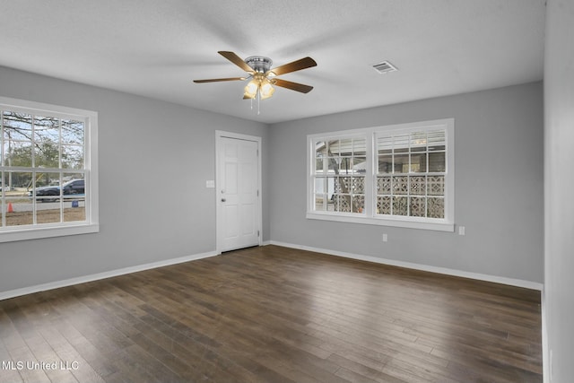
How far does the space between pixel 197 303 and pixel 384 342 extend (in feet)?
6.37

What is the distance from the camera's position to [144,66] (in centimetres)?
347

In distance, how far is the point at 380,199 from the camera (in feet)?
17.3

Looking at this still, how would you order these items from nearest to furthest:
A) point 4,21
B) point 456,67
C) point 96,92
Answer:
point 4,21 → point 456,67 → point 96,92

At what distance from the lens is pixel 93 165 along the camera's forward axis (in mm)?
4172

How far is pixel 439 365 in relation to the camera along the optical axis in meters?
2.27

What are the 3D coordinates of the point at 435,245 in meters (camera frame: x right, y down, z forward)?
(2.18, 0.79, 4.63)

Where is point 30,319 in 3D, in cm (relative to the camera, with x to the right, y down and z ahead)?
(-243, 122, 299)

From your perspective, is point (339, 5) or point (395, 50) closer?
point (339, 5)

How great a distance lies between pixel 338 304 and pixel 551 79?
2.61 meters

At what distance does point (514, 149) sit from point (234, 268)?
13.6 ft

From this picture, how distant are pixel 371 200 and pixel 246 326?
3223 mm

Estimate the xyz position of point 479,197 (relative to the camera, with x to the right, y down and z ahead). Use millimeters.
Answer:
(2629, 86, 4312)

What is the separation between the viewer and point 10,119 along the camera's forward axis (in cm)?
365

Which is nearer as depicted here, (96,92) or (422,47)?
(422,47)

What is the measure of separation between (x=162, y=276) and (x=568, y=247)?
4438 mm

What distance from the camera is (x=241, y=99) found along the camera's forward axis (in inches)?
187

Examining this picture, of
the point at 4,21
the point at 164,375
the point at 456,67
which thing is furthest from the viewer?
the point at 456,67

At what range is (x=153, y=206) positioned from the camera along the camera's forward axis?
4832mm

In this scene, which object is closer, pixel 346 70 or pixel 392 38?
pixel 392 38

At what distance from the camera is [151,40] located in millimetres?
2842

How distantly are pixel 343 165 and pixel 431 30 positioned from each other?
10.5ft

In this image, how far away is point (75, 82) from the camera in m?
4.01
